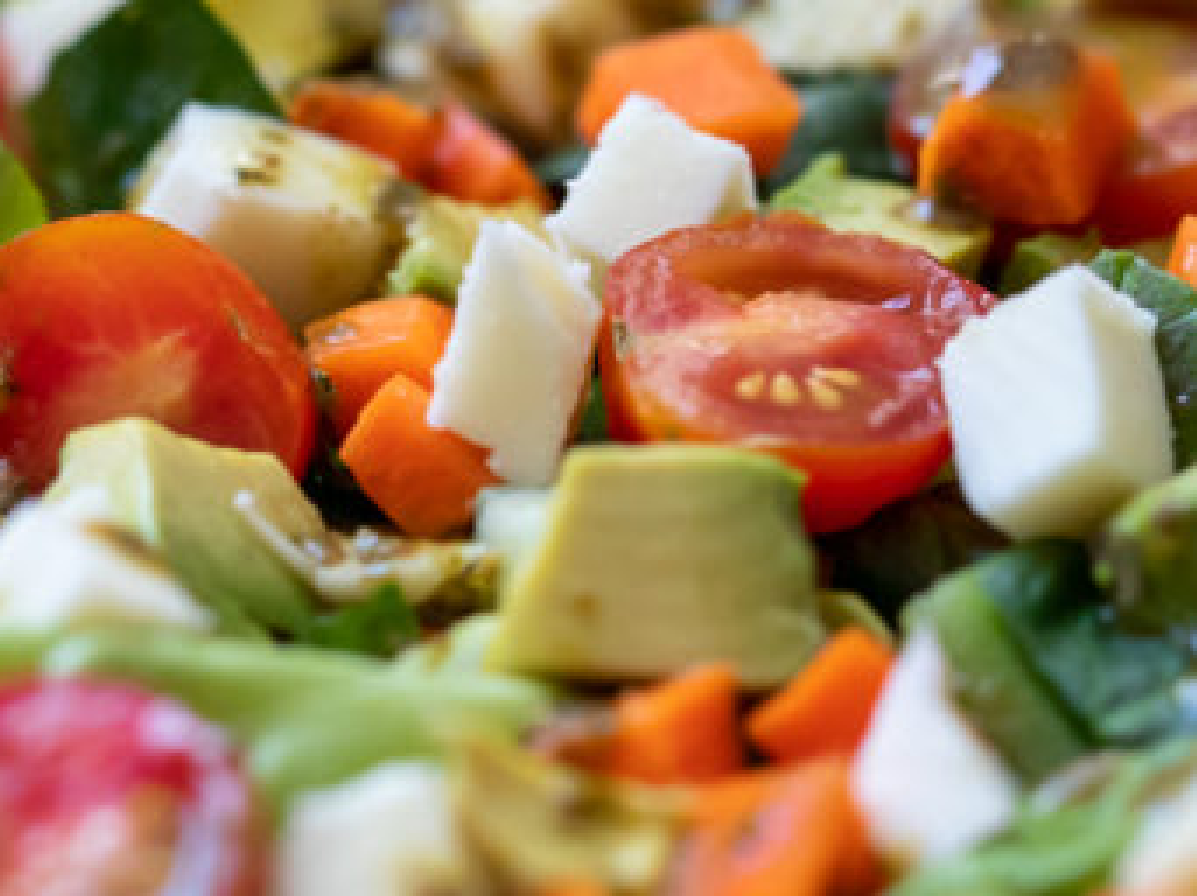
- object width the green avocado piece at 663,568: 1.5 cm
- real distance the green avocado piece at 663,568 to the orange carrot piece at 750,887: 2.9 cm
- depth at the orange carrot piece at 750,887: 24.2 cm
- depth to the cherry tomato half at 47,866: 22.8 cm
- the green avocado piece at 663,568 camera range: 26.4 cm
